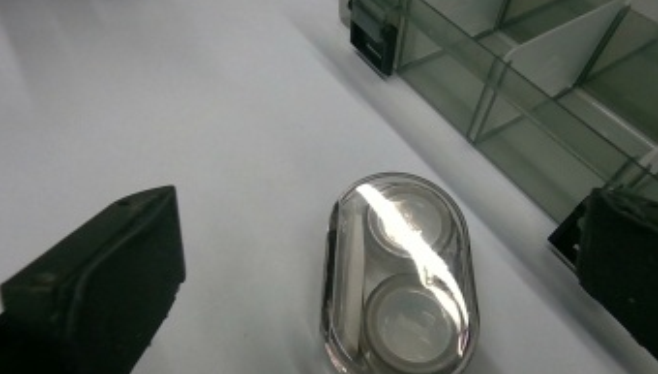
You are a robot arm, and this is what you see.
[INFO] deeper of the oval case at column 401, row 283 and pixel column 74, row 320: The oval case at column 401, row 283.
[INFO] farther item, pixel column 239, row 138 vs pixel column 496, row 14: Pixel column 496, row 14.
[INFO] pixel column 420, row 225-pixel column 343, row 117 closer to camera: Pixel column 420, row 225.
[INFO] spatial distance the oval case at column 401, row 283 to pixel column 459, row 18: 5 inches.
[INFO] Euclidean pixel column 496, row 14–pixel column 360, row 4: 3 inches.
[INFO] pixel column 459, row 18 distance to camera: 7 inches.
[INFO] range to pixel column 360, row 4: 7 inches.
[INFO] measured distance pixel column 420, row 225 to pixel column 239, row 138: 3 inches.
